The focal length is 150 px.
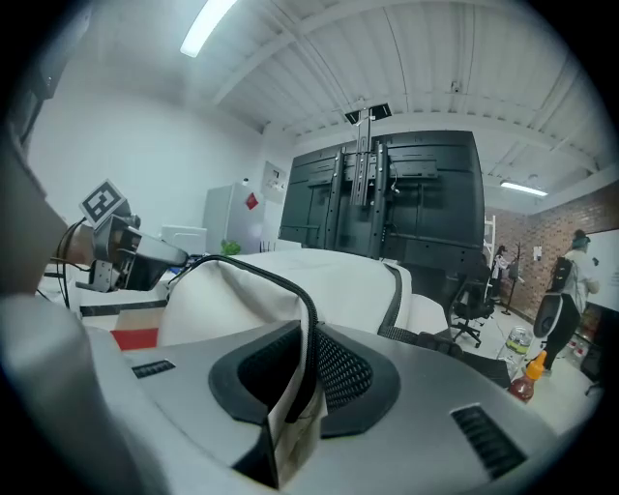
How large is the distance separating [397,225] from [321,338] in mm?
652

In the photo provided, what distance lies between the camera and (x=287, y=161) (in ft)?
7.932

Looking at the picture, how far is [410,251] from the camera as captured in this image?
54.3 cm

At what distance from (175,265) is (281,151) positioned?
106.80 inches

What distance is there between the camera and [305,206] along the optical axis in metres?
0.959

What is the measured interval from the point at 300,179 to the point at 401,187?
27.46 inches

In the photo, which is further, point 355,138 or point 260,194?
point 355,138

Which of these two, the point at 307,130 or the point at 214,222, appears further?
the point at 307,130

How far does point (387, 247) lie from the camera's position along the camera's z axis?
60.7 centimetres

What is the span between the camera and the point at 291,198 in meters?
1.066

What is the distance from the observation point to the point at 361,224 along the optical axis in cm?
67.9

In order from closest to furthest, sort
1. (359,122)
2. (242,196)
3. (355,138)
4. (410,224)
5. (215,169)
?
1. (410,224)
2. (359,122)
3. (242,196)
4. (215,169)
5. (355,138)

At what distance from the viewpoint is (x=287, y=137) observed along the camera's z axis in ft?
7.635

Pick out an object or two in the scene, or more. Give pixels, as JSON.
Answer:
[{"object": "black zipper track", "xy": [281, 285]}]

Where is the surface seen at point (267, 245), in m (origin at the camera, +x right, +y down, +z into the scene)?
(-0.668, -0.029, 2.323)

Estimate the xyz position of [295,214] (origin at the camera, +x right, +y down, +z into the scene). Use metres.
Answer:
(-0.093, -0.231, 1.014)

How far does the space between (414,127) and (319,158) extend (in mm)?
1816

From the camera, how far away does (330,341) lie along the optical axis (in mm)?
83
